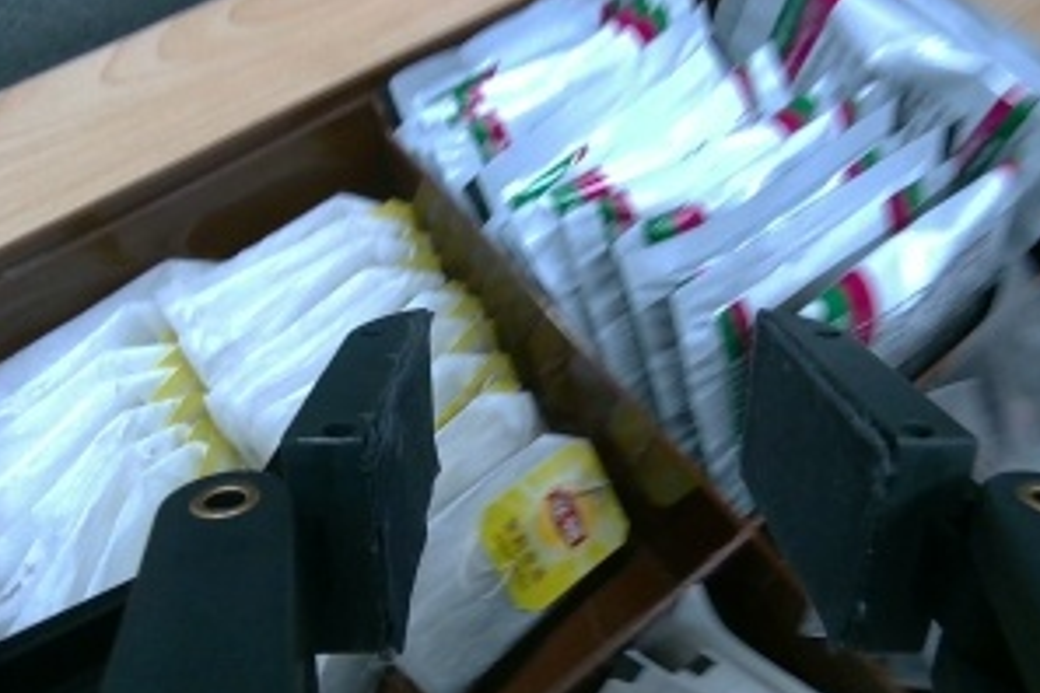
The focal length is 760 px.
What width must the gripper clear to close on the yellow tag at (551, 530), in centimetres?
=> 2.9 centimetres, roughly.
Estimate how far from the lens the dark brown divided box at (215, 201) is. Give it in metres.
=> Estimated at 0.165 metres.
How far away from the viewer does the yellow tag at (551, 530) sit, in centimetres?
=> I'd say 16.2 centimetres.
